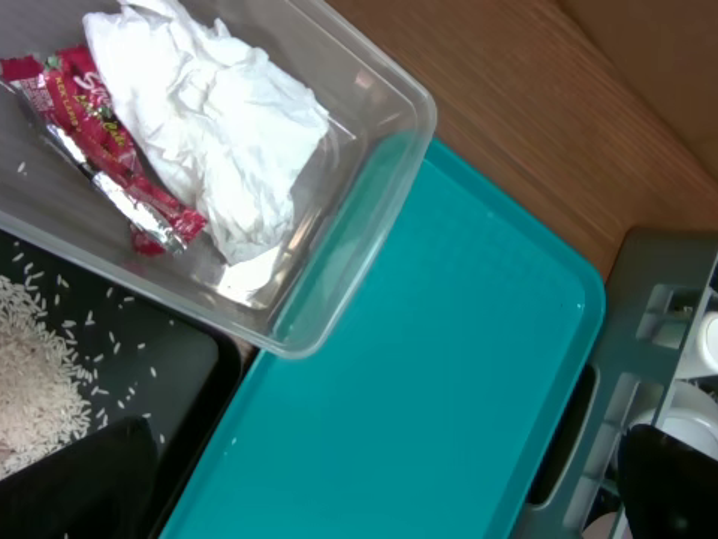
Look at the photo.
Along the camera's viewing axis, the point at (x=407, y=300) is 41.9 cm out.
The point at (x=367, y=322) sits 40.6 cm from the camera.
The estimated depth of the point at (x=47, y=491) from the camera is 6.9 cm.
